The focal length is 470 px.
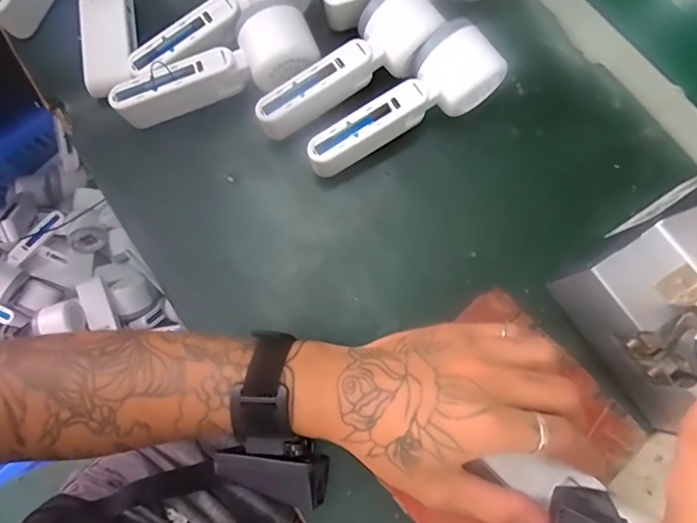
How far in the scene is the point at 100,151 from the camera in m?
0.38

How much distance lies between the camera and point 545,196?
1.280 ft

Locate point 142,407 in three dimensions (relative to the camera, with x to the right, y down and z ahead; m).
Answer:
(-0.123, 0.087, 0.286)

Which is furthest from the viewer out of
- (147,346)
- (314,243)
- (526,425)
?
(314,243)

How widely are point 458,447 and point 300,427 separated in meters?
0.09

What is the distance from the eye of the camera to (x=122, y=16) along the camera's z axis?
36.8cm

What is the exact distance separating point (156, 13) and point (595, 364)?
1.516 ft

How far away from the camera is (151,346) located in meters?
0.30

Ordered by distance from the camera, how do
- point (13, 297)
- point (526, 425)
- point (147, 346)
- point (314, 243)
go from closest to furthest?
1. point (526, 425)
2. point (147, 346)
3. point (314, 243)
4. point (13, 297)

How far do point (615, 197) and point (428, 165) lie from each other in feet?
0.49

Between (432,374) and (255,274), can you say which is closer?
(432,374)

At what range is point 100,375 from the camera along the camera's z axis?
0.951ft

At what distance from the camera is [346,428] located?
0.28 m

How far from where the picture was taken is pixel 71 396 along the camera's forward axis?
0.28m

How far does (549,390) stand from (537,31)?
0.30 metres

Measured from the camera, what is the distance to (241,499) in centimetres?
45.8

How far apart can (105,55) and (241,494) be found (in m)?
0.40

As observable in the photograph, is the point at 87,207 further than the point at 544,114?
Yes

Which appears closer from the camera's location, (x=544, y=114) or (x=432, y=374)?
(x=432, y=374)

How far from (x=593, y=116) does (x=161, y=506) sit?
50.3cm

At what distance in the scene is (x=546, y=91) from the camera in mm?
396

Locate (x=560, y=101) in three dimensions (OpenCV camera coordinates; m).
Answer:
(0.177, -0.134, 0.396)

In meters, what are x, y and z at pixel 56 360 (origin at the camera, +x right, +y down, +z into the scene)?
(-0.179, 0.060, 0.289)
